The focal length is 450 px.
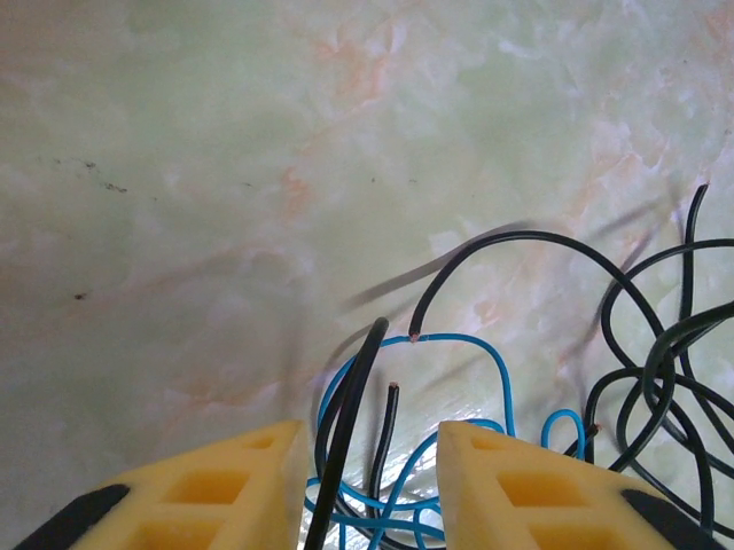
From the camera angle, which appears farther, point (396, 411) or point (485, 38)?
point (485, 38)

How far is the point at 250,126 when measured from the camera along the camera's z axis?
13.6cm

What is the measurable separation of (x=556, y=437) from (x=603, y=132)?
0.419ft

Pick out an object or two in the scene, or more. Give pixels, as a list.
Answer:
- black cable [349, 424]

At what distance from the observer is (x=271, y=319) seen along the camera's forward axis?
0.433 ft

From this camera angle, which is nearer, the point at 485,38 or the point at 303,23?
the point at 303,23

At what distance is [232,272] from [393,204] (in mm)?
57

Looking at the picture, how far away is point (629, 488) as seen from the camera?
0.211 feet

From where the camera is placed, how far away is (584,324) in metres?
0.176

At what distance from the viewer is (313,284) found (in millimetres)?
138

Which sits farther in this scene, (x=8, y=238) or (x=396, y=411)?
(x=396, y=411)

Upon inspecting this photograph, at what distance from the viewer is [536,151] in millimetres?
176

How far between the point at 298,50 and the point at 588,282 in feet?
0.454

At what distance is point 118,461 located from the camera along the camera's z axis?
11.4 cm

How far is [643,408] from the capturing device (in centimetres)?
18.3

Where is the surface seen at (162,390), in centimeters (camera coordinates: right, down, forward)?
(-5.5, 3.1, 12.0)

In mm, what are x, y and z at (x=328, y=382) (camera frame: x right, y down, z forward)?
(-12, 33, 136)

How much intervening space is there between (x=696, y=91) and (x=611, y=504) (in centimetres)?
23.6
